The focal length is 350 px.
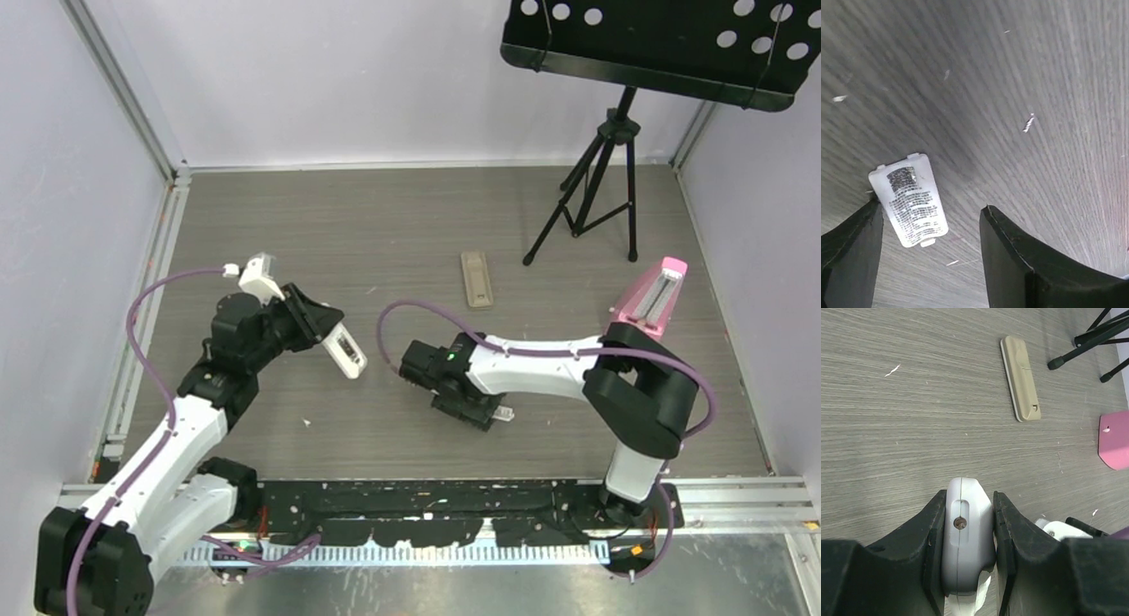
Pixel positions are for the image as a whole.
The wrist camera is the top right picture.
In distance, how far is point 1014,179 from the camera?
6.87 inches

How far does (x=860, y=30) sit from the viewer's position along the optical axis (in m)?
0.086

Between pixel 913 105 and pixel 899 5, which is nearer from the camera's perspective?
pixel 899 5

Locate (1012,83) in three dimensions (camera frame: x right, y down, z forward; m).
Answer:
(0.013, -0.024, 0.122)

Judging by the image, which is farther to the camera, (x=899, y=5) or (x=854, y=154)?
(x=854, y=154)

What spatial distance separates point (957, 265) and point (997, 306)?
13.6 centimetres

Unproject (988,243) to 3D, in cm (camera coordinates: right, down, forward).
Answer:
(0.4, 3.1, 12.1)

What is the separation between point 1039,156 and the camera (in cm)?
16.7

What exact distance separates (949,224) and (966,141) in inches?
2.53

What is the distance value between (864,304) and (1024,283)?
0.201 feet

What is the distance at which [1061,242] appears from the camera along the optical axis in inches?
11.10

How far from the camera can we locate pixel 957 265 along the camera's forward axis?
23.5 cm

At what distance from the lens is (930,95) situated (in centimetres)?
11.1

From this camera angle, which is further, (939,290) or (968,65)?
(939,290)

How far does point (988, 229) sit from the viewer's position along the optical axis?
11.9cm

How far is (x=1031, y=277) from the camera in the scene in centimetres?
6.8
